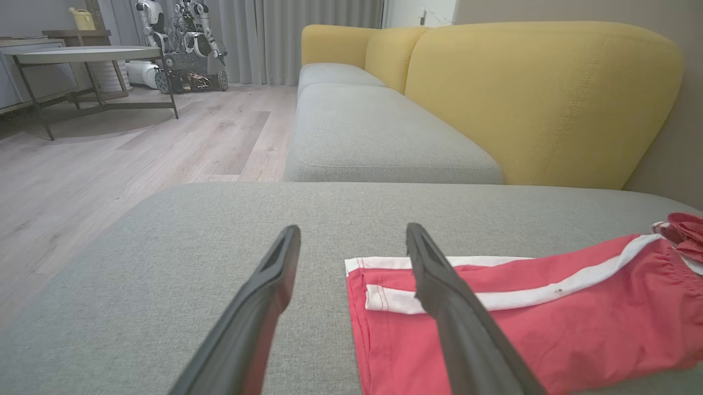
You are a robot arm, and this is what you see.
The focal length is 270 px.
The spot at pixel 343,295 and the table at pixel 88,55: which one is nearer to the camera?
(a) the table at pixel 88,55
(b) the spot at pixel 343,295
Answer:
(b)
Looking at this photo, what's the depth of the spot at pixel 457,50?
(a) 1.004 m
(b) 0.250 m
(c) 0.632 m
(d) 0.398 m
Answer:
(a)
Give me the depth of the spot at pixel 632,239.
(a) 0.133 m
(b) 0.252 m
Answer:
(b)
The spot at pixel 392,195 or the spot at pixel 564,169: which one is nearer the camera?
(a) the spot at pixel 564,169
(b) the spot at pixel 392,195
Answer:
(b)
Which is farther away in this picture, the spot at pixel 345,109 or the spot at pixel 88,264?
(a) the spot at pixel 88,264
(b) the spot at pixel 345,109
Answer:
(b)
